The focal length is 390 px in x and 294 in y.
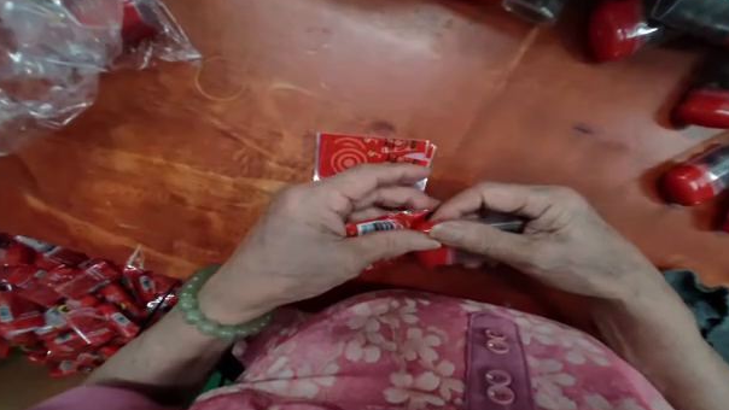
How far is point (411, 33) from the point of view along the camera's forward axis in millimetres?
246

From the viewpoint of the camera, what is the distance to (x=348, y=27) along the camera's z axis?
24.5 centimetres

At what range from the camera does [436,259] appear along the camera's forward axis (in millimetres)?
224

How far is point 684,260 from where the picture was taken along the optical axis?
286 mm

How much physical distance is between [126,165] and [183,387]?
194mm

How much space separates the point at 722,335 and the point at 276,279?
0.33m

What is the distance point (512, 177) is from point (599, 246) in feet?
0.32

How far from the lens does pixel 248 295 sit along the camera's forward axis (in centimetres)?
18.2

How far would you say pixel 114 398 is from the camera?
183mm

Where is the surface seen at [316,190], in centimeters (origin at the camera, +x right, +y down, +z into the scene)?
(-2.3, -0.8, 18.6)

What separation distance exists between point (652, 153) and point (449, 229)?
0.567ft

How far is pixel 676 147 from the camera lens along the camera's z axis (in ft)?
0.88

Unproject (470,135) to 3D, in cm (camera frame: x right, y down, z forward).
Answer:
(6.8, -5.7, 26.2)

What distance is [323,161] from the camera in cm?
25.5

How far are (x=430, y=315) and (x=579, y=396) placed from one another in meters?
0.09

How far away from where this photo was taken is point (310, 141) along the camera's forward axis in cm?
26.0

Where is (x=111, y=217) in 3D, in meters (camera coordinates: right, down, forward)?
(-0.174, 0.013, 0.271)

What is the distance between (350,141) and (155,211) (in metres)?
0.15
